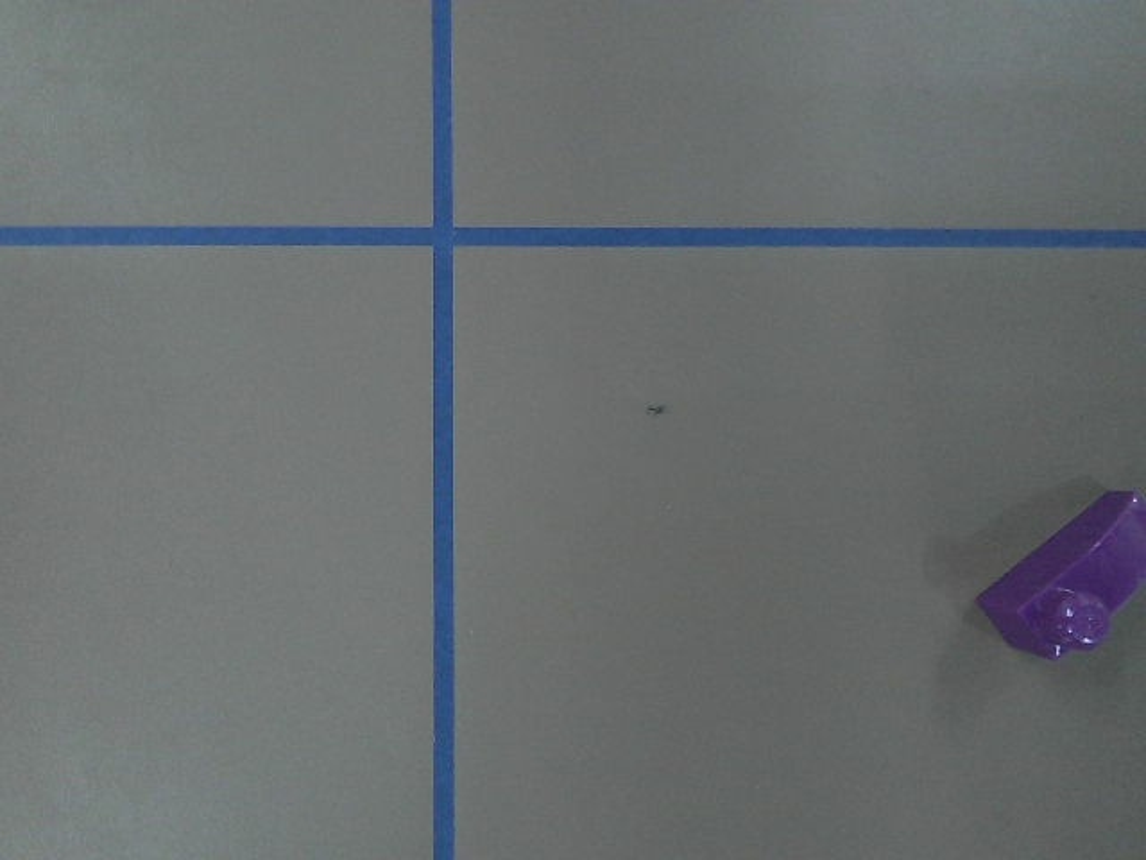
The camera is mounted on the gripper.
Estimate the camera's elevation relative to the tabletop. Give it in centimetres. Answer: 40.8 cm
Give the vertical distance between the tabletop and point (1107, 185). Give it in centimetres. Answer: 0.0 cm
